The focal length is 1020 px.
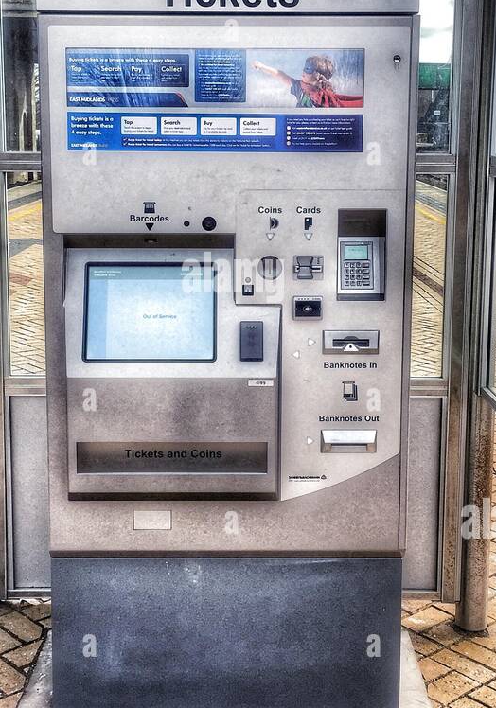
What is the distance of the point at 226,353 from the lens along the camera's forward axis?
3.27 metres

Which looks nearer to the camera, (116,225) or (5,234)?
(116,225)

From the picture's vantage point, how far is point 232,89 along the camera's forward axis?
3.21 metres

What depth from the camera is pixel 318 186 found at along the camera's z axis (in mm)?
3248

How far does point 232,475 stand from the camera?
11.1 ft

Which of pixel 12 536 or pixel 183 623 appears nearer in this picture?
pixel 183 623

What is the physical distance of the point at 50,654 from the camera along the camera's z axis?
3.99 metres

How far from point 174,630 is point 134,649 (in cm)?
15

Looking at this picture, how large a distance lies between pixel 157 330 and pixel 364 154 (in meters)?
0.87

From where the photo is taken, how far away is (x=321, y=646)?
3.50 m

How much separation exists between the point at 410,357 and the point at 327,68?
0.98 m

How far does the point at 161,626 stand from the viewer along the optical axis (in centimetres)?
349

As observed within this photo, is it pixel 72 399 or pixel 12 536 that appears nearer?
pixel 72 399

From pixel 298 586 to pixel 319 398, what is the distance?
0.66 meters

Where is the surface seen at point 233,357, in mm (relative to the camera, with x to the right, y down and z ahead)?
(-47, 10, 3269)

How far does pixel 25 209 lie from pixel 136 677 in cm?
190

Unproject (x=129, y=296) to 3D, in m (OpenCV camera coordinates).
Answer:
(-0.38, -0.19, 3.28)

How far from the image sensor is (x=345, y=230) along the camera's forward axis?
3.27m

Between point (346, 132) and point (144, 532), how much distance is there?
148 centimetres

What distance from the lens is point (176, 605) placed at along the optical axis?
3.48 m

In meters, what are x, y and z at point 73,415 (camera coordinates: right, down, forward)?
(-0.57, 0.20, 3.29)
